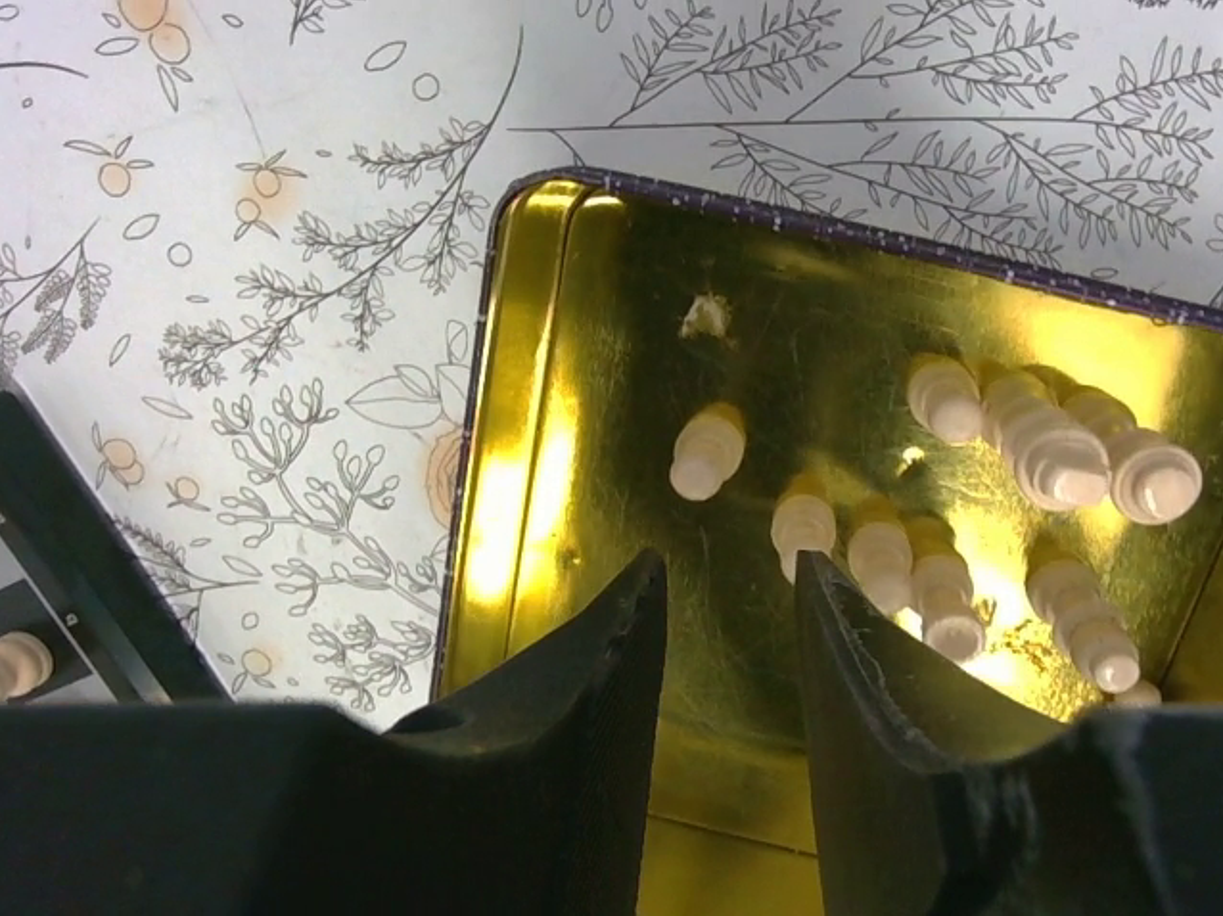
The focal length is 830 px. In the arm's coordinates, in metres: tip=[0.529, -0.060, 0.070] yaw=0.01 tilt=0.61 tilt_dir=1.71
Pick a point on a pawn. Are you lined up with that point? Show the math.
Pawn: at (708, 451)
Spot straight below the gripper: (757, 475)
Offset right in the image ≈ -0.010 m
Offset up in the image ≈ 0.011 m
Image right, in the arm's axes = (cos(yaw), sin(yaw)) = (cos(0.01), sin(0.01)) = (1.000, 0.010)
Image up, in the arm's axes = (-sin(yaw), cos(yaw)) = (-0.010, 1.000)
Move = offset right · image right + offset up · image up = -0.010 · (1.000, 0.010) + 0.011 · (-0.010, 1.000) = (-0.010, 0.011) m
Target = tip + move = (0.529, -0.060) + (-0.010, 0.011) = (0.519, -0.049) m
Length of the move = √((-0.010)² + 0.011²) = 0.015 m
Lined up (within 0.02 m)? 0.015 < 0.02, so yes
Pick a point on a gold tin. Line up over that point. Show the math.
Gold tin: at (679, 297)
Spot straight below the gripper: (757, 475)
Offset right in the image ≈ -0.019 m
Offset up in the image ≈ 0.043 m
Image right, in the arm's axes = (cos(yaw), sin(yaw)) = (cos(0.01), sin(0.01)) = (1.000, 0.010)
Image up, in the arm's axes = (-sin(yaw), cos(yaw)) = (-0.010, 1.000)
Move = offset right · image right + offset up · image up = -0.019 · (1.000, 0.010) + 0.043 · (-0.010, 1.000) = (-0.019, 0.043) m
Target = tip + move = (0.529, -0.060) + (-0.019, 0.043) = (0.510, -0.017) m
Length of the move = √((-0.019)² + 0.043²) = 0.047 m
Lined up before moving (within 0.02 m)? 0.047 ≥ 0.02, so no
